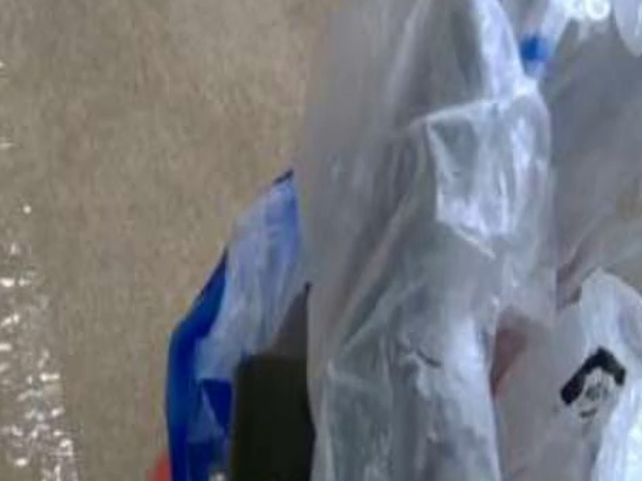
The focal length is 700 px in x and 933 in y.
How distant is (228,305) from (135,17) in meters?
0.52

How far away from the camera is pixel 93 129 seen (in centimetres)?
54.4

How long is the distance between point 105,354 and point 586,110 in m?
0.39

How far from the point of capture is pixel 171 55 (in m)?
0.61

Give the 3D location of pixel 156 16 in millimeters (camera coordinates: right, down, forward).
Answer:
(-146, -147, 629)

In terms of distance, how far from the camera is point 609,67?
14.0cm

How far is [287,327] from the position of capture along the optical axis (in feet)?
0.43

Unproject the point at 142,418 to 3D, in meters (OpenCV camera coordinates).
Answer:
(-0.122, 0.091, 0.465)

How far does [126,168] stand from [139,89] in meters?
0.07

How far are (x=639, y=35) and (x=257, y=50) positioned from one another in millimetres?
558

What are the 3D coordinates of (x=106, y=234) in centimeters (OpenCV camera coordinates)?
(-15.8, -0.3, 51.0)

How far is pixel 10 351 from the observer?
44.1 cm

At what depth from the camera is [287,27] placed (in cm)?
71.7

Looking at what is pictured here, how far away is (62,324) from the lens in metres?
0.47

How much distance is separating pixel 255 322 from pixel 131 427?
1.160 feet

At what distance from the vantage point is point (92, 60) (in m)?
0.57

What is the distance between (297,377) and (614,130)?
0.08 m

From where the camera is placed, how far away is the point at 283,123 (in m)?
0.65
